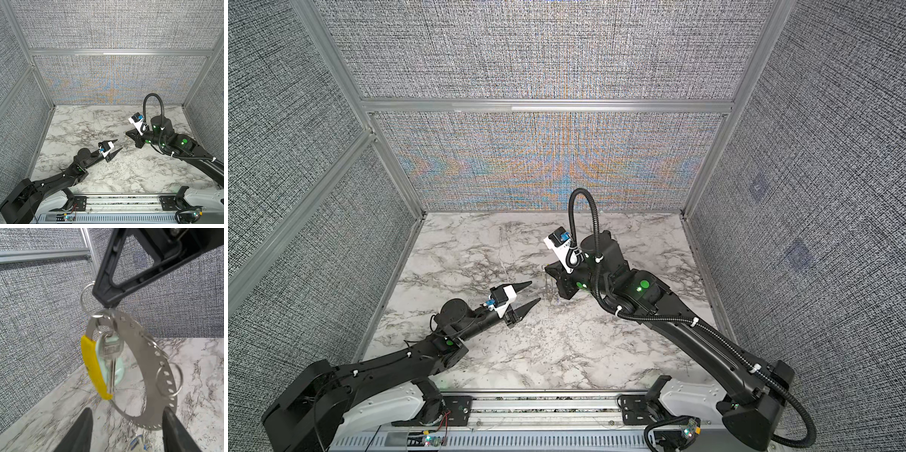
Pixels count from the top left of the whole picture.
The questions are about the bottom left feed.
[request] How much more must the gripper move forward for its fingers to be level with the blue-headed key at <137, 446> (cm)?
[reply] 11.5 centimetres
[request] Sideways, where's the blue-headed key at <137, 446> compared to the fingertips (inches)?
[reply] right by 1.1 inches
